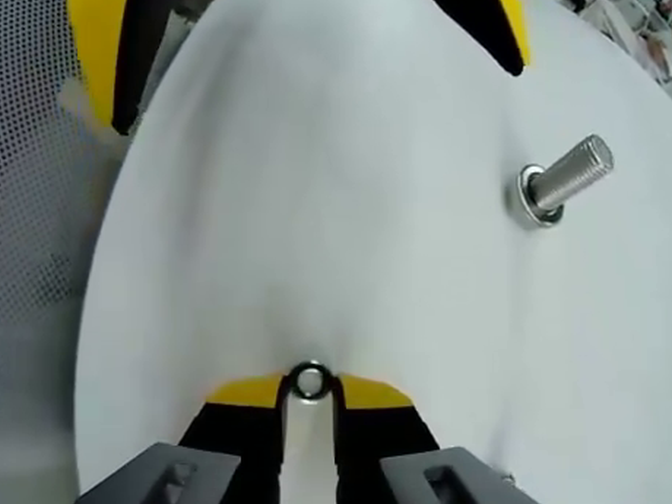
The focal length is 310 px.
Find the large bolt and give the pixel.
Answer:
[564, 177]

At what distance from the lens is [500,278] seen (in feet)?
0.474

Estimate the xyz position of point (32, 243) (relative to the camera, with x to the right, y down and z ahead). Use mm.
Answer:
(-192, -4, 126)

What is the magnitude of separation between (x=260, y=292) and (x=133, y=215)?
80mm

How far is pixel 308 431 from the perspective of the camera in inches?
4.70

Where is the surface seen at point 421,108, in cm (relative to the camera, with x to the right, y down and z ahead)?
(5.3, -8.4, 16.6)

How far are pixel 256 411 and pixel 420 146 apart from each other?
14.7cm

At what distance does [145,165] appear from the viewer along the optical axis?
14.2 cm

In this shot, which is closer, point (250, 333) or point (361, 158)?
point (250, 333)

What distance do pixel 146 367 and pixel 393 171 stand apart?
0.509 feet

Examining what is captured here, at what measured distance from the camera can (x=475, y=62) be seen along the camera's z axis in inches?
7.30

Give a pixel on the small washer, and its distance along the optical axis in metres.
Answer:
[313, 383], 0.123 metres

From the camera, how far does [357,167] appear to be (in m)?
0.151

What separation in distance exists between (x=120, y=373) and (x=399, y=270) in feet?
0.472

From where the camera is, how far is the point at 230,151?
14.8 cm

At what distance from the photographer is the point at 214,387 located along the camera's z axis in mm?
120

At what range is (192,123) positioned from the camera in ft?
0.494

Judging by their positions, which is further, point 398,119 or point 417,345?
point 398,119

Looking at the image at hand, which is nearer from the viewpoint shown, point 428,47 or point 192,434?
point 192,434
